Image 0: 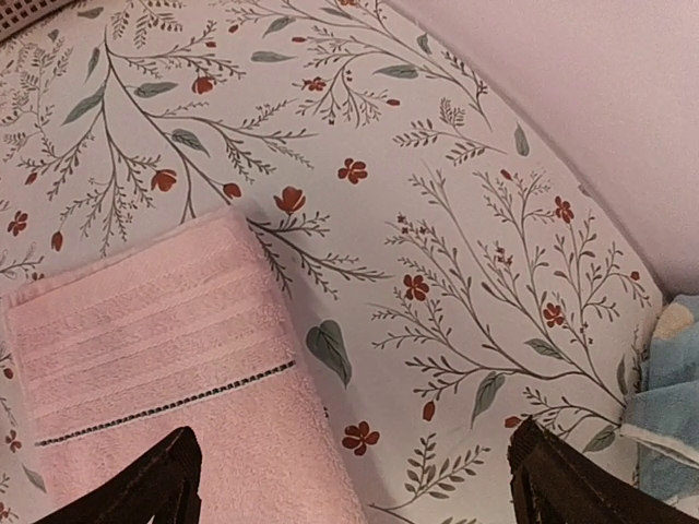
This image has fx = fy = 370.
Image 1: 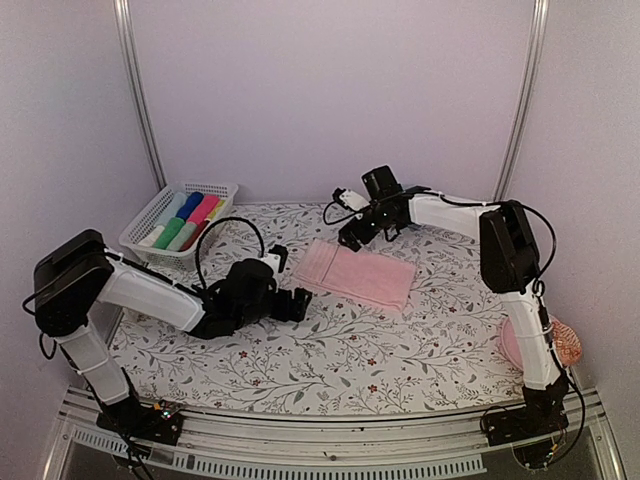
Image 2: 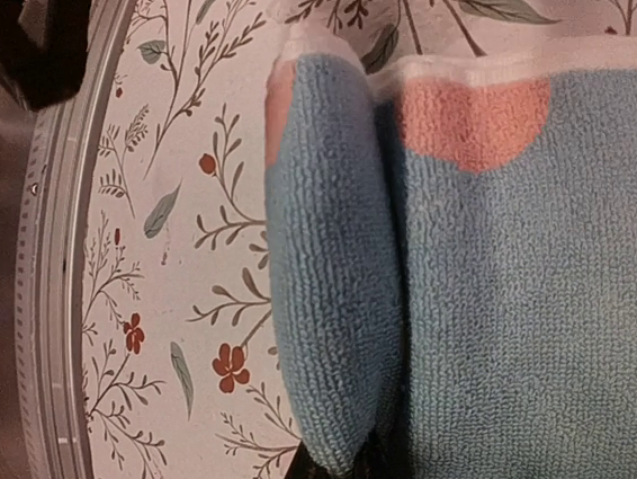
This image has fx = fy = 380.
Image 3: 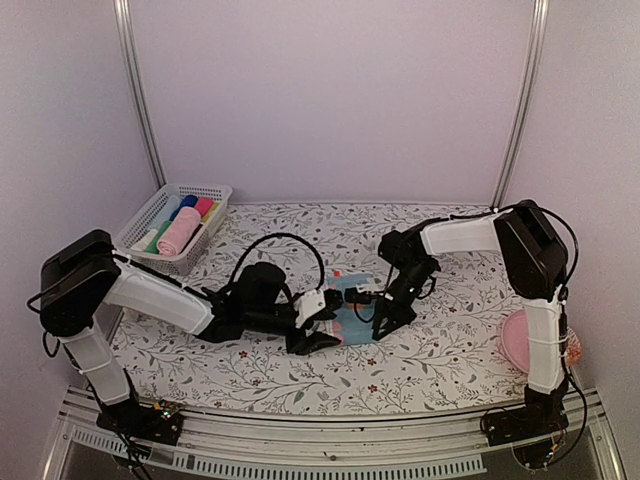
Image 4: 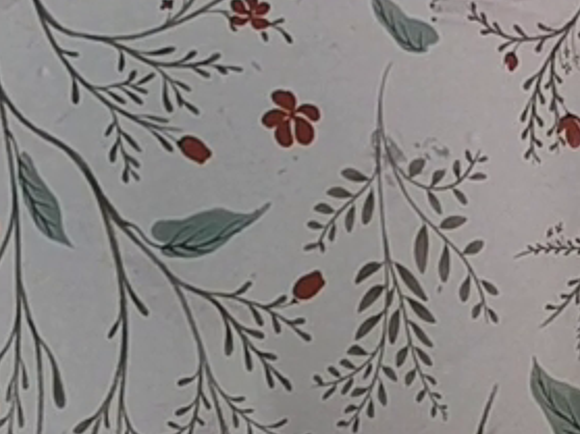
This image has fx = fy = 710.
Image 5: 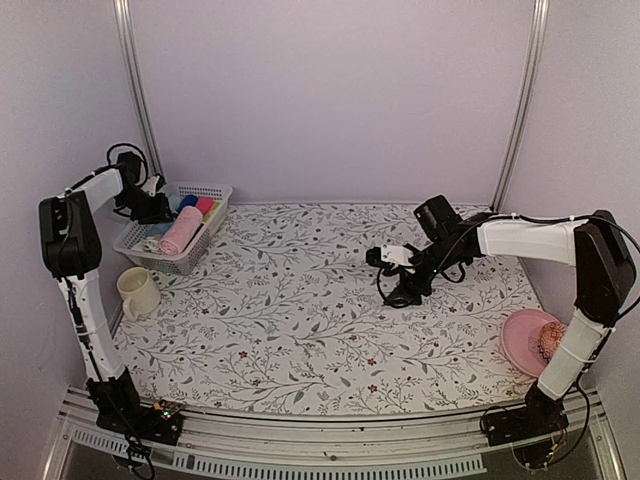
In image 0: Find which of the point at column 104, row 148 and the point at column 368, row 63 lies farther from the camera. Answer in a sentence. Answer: The point at column 368, row 63 is further.
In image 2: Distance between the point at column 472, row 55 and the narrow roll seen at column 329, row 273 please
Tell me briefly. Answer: About 78 mm, straight-line.
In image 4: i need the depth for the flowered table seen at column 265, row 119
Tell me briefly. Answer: 201 mm or so.
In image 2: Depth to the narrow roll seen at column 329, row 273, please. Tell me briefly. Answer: Around 73 mm.
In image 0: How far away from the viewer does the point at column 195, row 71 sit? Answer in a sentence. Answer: It's roughly 216 mm from the lens.
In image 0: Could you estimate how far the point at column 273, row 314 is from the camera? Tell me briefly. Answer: About 164 mm from the camera.
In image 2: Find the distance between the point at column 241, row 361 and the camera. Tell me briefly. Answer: Estimated at 128 mm.
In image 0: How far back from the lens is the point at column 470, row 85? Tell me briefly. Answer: Roughly 247 mm.
